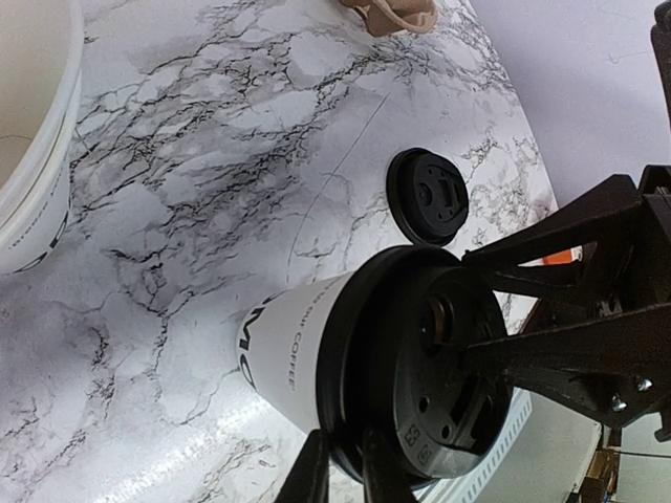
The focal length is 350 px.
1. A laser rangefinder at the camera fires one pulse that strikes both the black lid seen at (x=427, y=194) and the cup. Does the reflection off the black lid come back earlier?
No.
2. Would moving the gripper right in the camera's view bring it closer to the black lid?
Yes.
